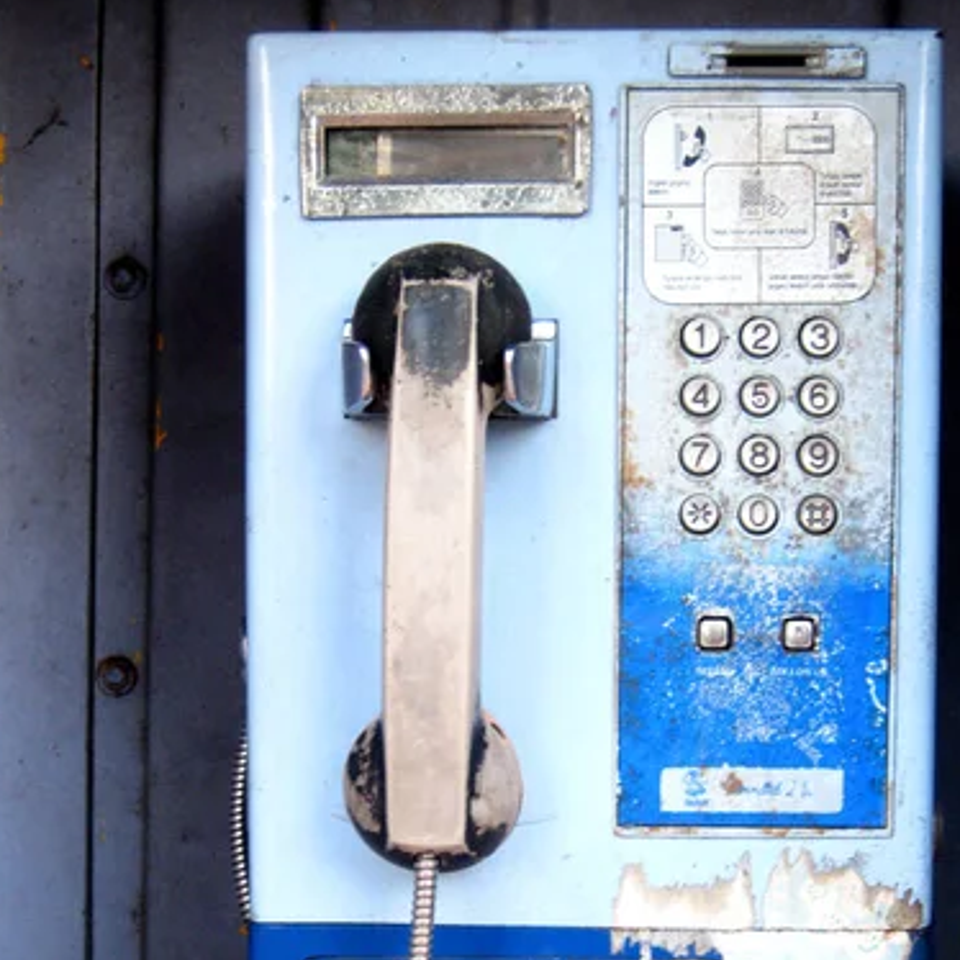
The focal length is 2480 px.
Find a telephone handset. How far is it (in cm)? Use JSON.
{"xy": [437, 558], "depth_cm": 85.3}
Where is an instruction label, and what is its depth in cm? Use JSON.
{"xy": [758, 204], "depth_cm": 87.7}
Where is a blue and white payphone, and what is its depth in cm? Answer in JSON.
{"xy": [596, 720], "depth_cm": 88.9}
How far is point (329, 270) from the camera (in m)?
0.886
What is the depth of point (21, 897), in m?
1.126
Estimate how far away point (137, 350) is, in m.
1.112
